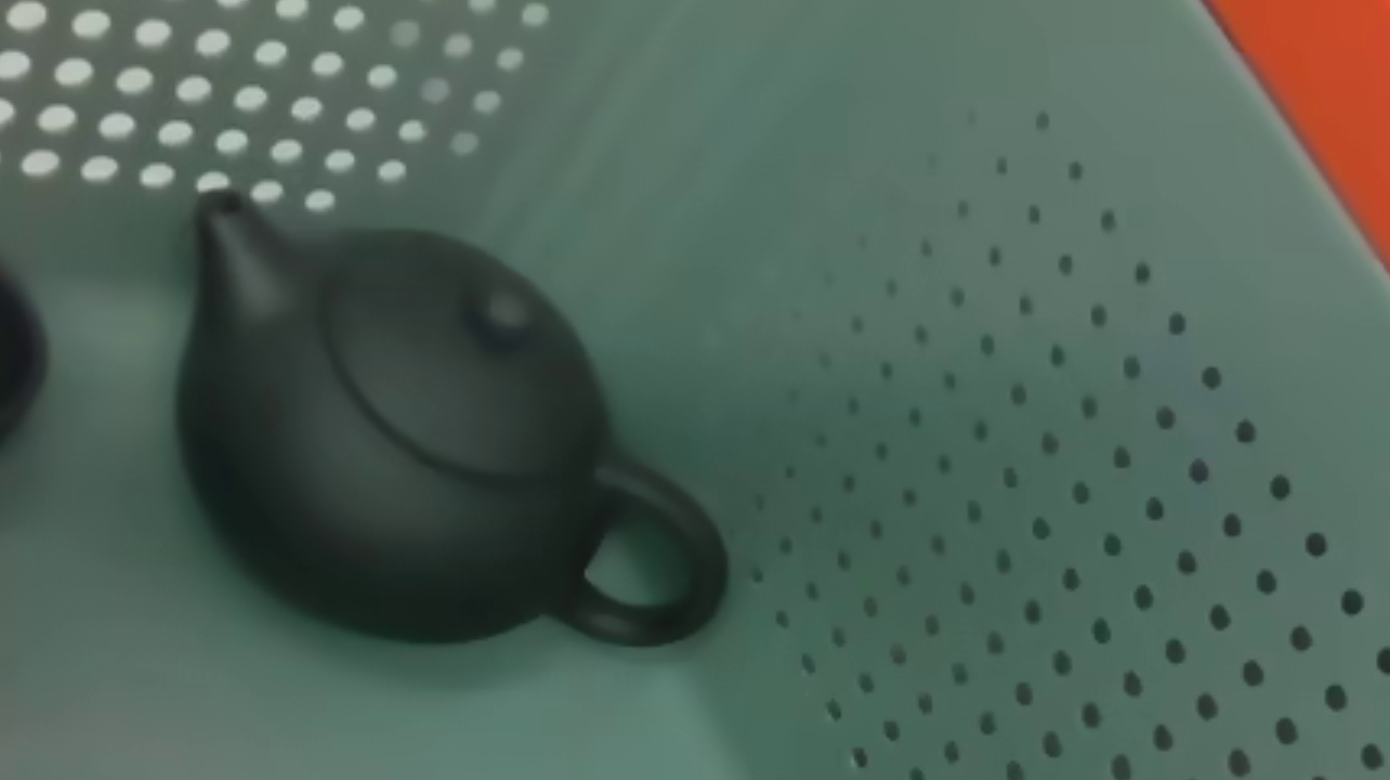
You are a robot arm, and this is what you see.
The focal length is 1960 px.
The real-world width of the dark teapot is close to 3.6 inches.
